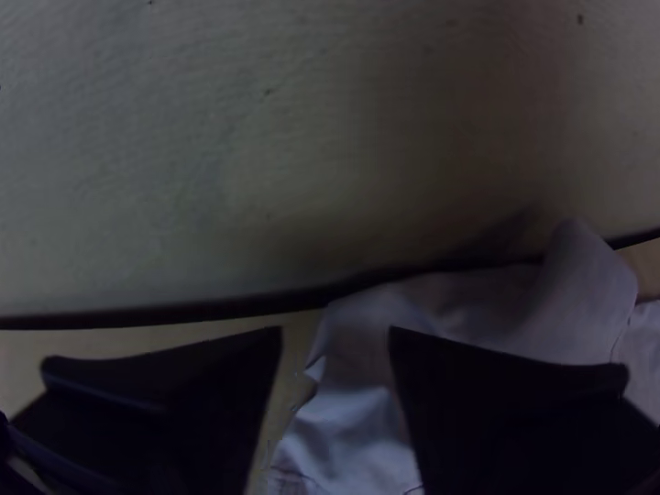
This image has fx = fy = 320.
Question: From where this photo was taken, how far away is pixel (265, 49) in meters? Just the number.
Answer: 0.070

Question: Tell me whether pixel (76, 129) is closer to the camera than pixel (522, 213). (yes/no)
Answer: yes

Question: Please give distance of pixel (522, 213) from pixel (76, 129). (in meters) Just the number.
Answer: 0.203

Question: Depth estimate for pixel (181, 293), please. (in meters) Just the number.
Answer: 0.161

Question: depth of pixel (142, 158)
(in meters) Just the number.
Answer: 0.089

